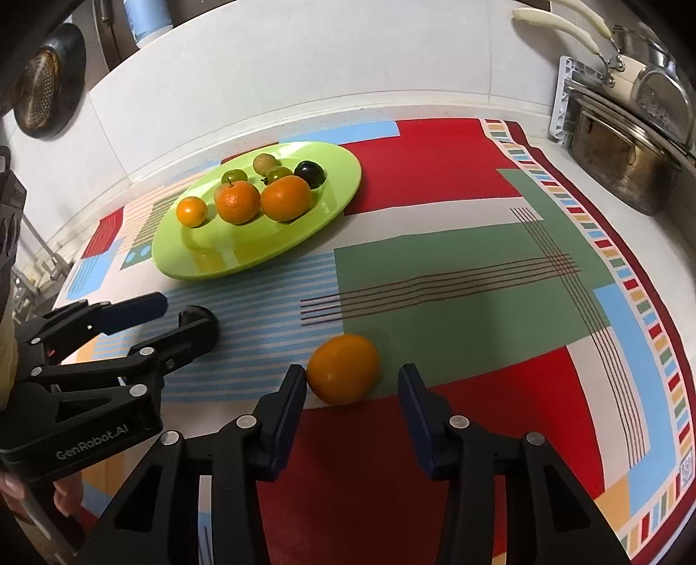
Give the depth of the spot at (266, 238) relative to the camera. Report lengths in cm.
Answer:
19.0
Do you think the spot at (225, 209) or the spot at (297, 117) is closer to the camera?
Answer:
spot at (225, 209)
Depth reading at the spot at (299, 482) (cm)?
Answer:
10.4
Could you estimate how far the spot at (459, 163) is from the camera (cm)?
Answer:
24.5
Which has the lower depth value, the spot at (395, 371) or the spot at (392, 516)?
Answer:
spot at (392, 516)
